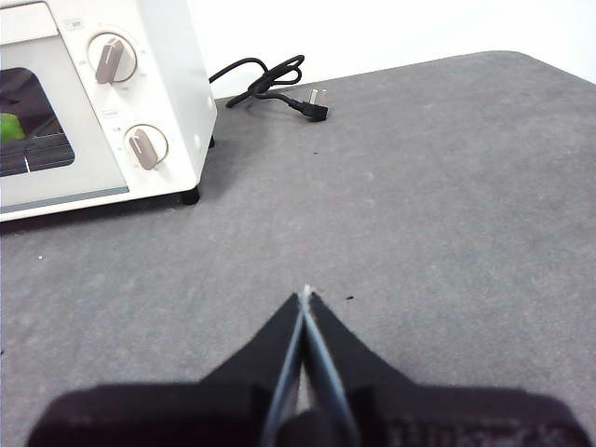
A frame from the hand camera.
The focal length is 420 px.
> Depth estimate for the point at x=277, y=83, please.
about 682 mm
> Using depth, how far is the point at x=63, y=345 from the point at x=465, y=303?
about 274 mm
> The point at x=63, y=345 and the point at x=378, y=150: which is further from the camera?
the point at x=378, y=150
